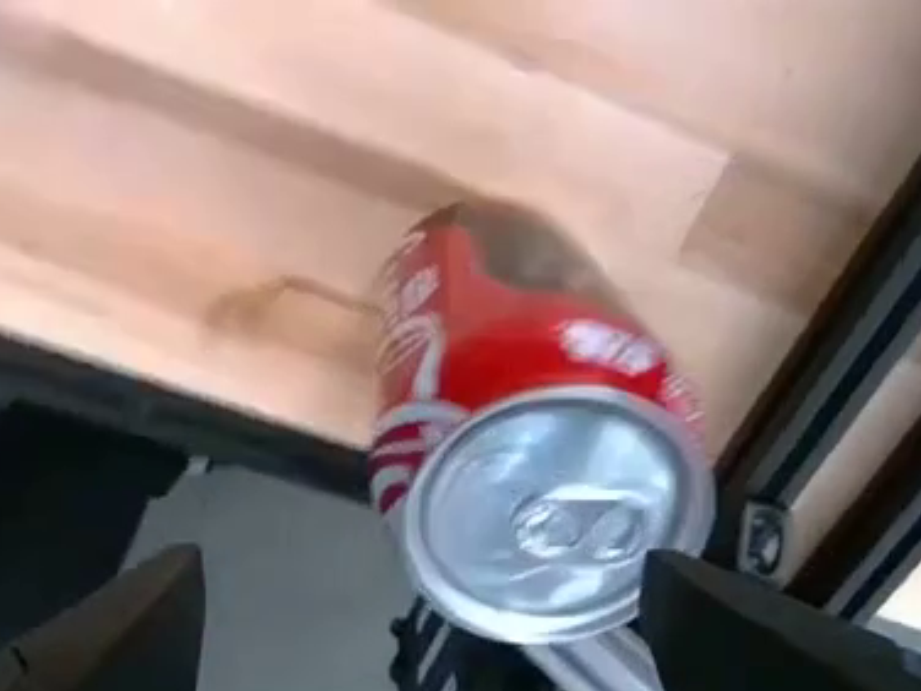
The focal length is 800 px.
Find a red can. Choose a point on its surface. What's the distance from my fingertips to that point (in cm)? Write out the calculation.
Where the fingertips would meet: at (445, 576), depth ≈ 10.9 cm
Red can: at (540, 476), depth ≈ 13.8 cm
Forward = object depth - fingertip depth = 13.8 - 10.9 = 2.9 cm
Right of the fingertips ≈ 1.9 cm
Down from the fingertips ≈ -1.2 cm
Straight-line distance = √(forward² + right² + down²) = √(2.9² + 1.9² + (-1.2)²) = 3.7 cm
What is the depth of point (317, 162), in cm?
23.3
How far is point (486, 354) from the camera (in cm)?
14.2
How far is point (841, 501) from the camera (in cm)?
28.1
